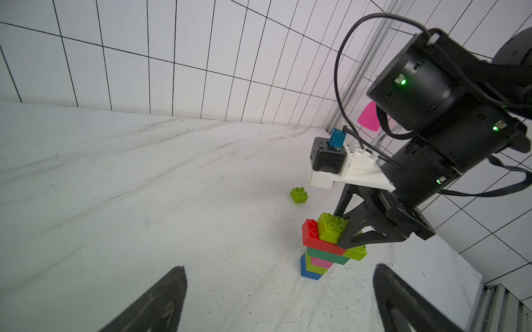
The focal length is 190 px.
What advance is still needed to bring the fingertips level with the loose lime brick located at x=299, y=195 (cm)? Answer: 29.4 centimeters
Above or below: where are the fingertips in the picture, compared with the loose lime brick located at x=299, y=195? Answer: below
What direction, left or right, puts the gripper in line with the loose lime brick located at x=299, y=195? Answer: right
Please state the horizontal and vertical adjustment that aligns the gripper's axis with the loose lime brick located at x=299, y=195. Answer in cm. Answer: right 5.6 centimeters / down 16.2 centimeters
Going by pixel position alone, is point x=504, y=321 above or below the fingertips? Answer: below
